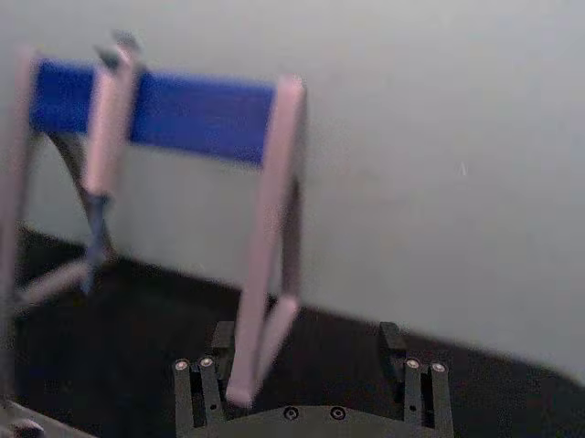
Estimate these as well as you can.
Q1. Need to know the nearer one: the spot at pixel 265,135 or the spot at pixel 443,349.
A1. Closer: the spot at pixel 265,135

Q2. distance from the spot at pixel 414,299 to the spot at pixel 265,135 in mm?
A2. 276 millimetres

Q3. Can you tell if the spot at pixel 458,256 is more than 920 millimetres away from the camera? Answer yes or no.
A3. No

Q4. Tell me how far into the scene the spot at pixel 317,25 sits, measured from the camera. Answer in mm.
A4. Approximately 367 millimetres.

Q5. Find the depth of the spot at pixel 105,276. Answer in mm.
A5. 488 millimetres from the camera.

